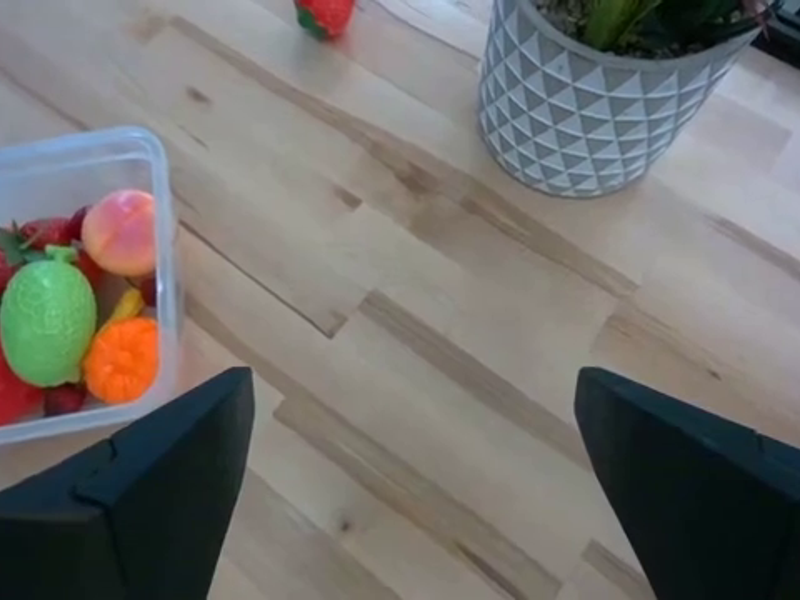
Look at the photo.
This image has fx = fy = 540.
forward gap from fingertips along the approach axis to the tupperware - 0.175 meters
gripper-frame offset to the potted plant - Right by 0.103 meters; up by 0.058 meters; forward by 0.191 meters
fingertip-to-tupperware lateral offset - Left by 0.212 meters
